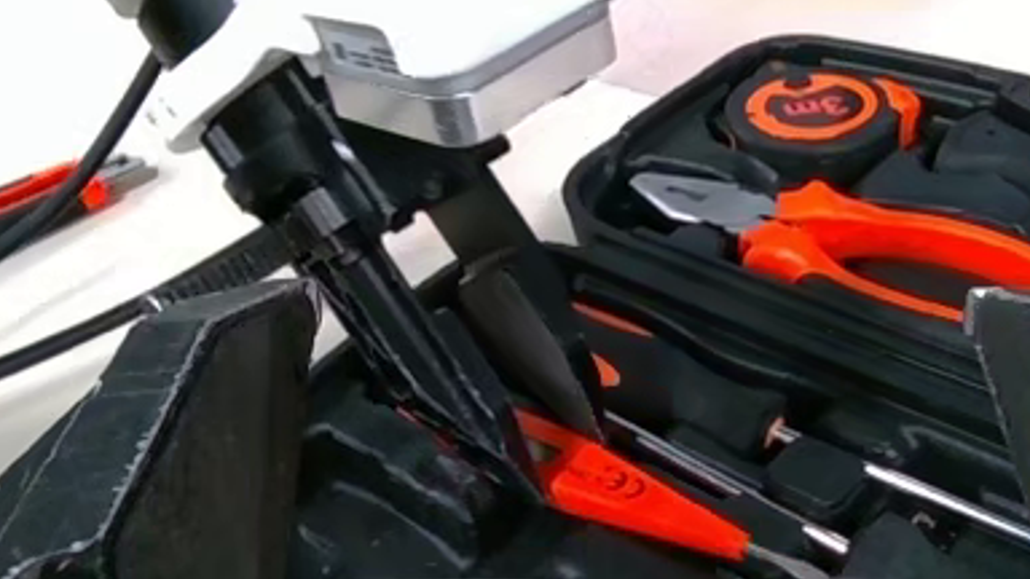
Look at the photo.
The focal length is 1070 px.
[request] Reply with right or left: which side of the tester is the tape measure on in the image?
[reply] right
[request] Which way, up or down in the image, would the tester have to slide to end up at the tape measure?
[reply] up
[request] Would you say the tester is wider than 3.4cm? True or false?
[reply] false
